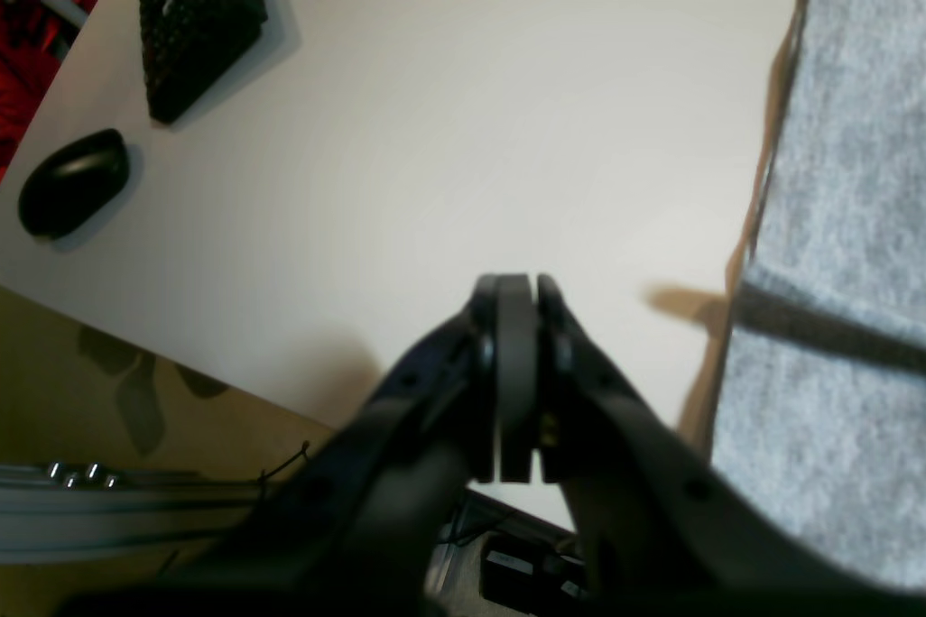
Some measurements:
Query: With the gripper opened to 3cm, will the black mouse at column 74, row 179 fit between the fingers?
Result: no
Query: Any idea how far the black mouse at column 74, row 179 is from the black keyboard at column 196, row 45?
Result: 15.9cm
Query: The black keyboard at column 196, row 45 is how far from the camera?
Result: 37.6cm
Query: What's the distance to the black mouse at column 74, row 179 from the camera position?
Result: 40.8cm
